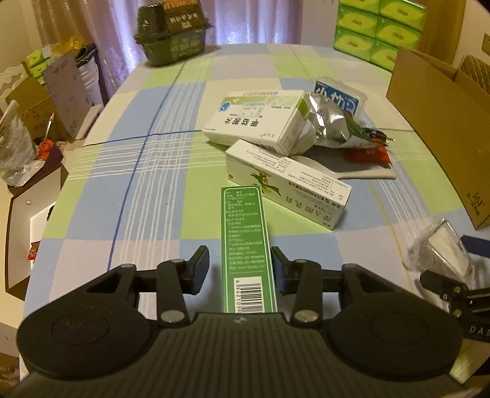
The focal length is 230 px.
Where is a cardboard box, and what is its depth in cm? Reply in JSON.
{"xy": [295, 185], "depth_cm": 20.0}
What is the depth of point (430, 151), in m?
0.286
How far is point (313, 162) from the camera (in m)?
0.267
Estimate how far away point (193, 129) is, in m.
0.318
